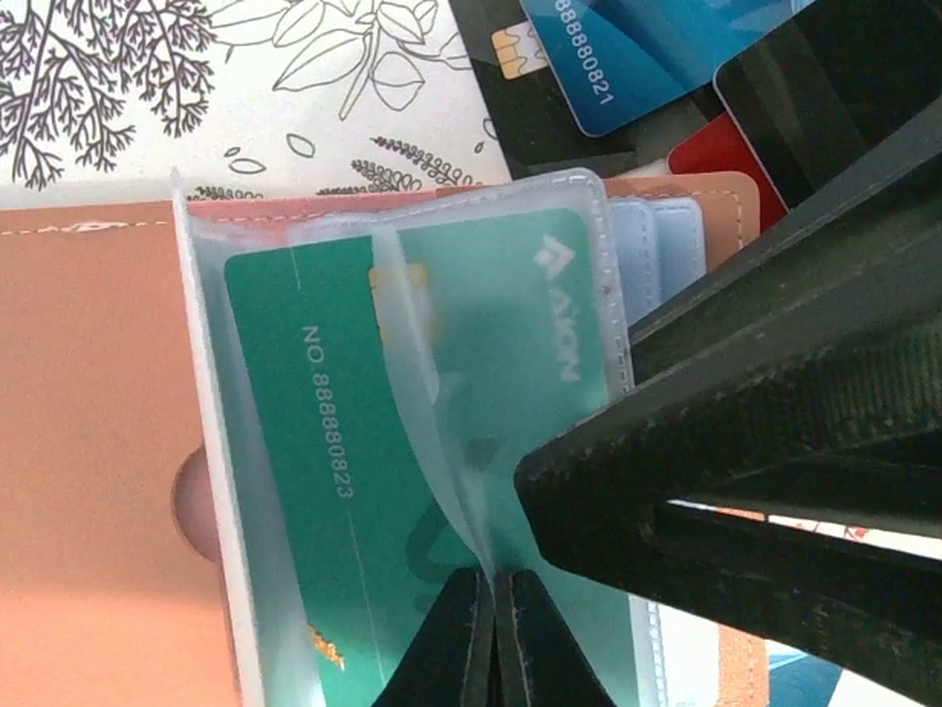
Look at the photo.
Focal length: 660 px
Along the gripper's pointing direction, how far is the fingertip plane from the teal card near (502, 268) (centimeters)?
Answer:
1.2 centimeters
Compute the distance along the gripper's forward axis from the finger tips to the blue VIP card near (636, 52). (in centimeters)
Answer:
5.9 centimeters
Do I correct left or right to get aligned with the blue VIP card near (636, 52)?
Answer:
right
Say the move that gets the fingers lined up with the teal card near (502, 268). (in centimeters)
Answer:
0.0 centimeters right, then 4.6 centimeters up
Estimate how far the red card near (713, 152) sits to the left or right of the gripper tips. (in centimeters)
Answer:
4.0 centimeters right
In the gripper's frame of reference, is the blue VIP card near (636, 52) up or down from the jaws' axis, and how much (centimeters)?
Answer:
7.2 centimeters up
